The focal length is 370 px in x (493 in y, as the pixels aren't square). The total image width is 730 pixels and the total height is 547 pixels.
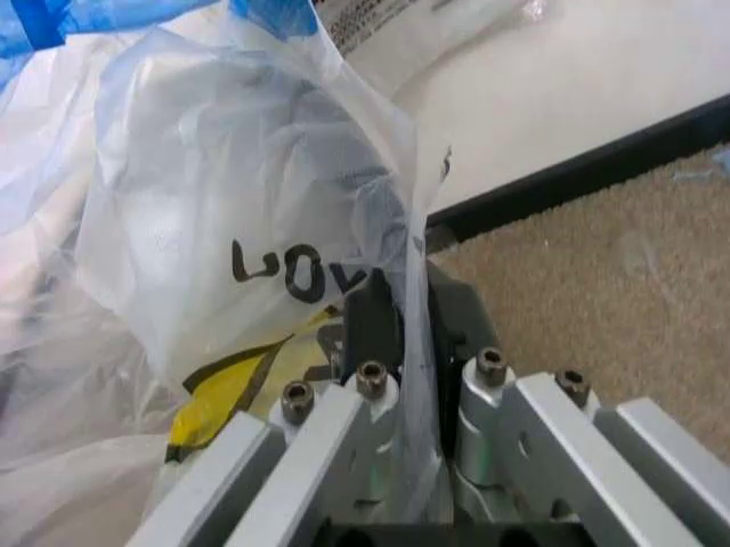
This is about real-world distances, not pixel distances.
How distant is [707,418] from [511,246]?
22.0 cm

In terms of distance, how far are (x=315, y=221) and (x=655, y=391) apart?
36.5 cm

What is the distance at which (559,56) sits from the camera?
35.2 cm

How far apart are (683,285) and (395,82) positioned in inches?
12.79

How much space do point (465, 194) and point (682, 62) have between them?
224 mm

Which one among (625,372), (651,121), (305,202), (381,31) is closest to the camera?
(305,202)

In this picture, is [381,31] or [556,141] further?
[556,141]

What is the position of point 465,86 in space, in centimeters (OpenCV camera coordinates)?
(10.4, -14.3, 36.9)

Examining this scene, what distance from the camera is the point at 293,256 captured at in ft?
0.50

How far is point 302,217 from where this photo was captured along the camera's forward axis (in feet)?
0.48

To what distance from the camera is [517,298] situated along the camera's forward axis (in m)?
0.44

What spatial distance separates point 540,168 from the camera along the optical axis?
435 millimetres

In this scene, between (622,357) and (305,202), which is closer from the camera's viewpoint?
(305,202)

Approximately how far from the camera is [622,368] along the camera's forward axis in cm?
36.2

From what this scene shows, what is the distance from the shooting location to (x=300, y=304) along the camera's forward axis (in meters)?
0.16

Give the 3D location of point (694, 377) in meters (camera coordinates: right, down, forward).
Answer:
(0.302, 0.069, 0.335)

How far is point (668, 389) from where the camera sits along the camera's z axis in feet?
1.11

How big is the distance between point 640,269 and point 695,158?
0.396 ft

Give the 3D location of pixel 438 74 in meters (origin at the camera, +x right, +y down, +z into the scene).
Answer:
(0.075, -0.148, 0.360)

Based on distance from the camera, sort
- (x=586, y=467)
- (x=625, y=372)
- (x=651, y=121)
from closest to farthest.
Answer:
(x=586, y=467) < (x=625, y=372) < (x=651, y=121)

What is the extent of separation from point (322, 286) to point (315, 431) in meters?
0.09

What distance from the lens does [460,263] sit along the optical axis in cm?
48.8
